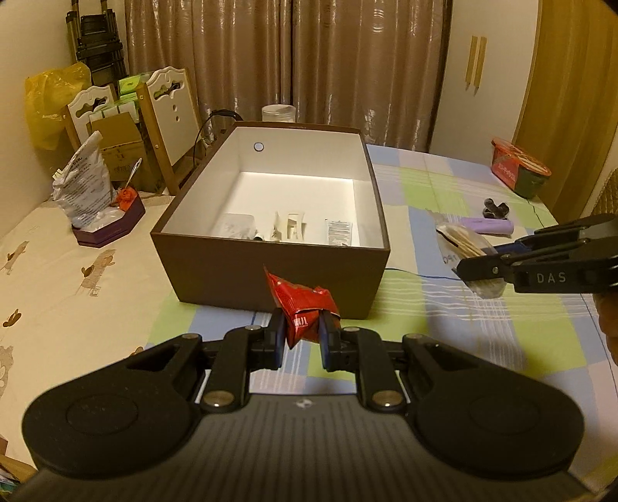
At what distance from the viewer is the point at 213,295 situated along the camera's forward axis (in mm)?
330

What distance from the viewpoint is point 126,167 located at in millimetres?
981

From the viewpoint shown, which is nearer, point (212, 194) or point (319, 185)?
point (212, 194)

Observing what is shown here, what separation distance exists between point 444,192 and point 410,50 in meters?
1.124

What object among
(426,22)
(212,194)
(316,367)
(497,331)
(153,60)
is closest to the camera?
(316,367)

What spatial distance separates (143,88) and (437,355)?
1120mm

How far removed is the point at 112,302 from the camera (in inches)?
25.54

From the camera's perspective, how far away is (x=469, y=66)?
2.893 ft

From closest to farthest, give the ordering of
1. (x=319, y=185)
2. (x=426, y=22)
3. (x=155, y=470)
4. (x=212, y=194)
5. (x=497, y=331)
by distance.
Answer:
(x=155, y=470) → (x=497, y=331) → (x=212, y=194) → (x=319, y=185) → (x=426, y=22)

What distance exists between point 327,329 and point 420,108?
1.629 m

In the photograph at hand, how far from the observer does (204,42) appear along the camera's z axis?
1238 millimetres

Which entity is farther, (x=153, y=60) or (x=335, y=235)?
(x=153, y=60)

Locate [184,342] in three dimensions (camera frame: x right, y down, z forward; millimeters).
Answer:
(-40, 33, 88)

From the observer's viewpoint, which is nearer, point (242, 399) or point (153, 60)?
point (242, 399)

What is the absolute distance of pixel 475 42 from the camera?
0.784 metres

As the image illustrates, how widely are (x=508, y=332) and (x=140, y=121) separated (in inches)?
47.95

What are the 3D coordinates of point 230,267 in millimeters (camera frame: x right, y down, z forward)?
(-76, 22, 294)

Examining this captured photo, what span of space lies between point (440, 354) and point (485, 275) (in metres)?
0.138

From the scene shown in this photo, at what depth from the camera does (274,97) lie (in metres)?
1.462

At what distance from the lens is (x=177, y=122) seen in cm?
105.3

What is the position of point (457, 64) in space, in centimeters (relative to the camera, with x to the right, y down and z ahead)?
(72.8, -85.6, 101.4)

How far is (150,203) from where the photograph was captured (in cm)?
99.3

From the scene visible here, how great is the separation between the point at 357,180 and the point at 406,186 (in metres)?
0.140
